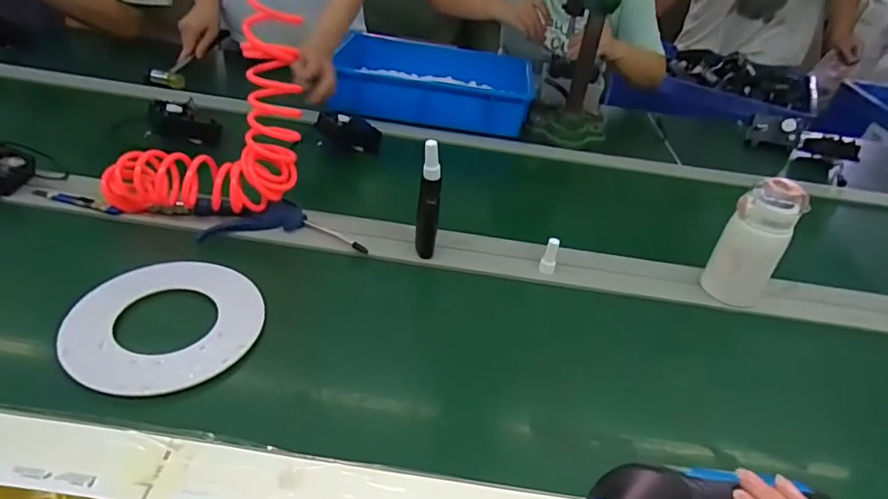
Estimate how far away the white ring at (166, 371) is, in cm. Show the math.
Opposite edges: (55, 349), (265, 307)
Real size ≈ 22.7 cm
Size in pixels = √((265 − 55)² + (349 − 307)²) = 214 px
Focal length ≈ 540 px
Distance from the camera = focal length × real size ÷ size in pixels = 540 × 22.7 ÷ 214 = 57.3 cm
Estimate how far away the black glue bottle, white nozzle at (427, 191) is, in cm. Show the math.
Opposite edges: (437, 141), (422, 258)
Real size ≈ 15.0 cm
Size in pixels = √((437 − 422)² + (258 − 141)²) = 118 px
Distance from the camera = focal length × real size ÷ size in pixels = 540 × 15.0 ÷ 118 = 68.6 cm
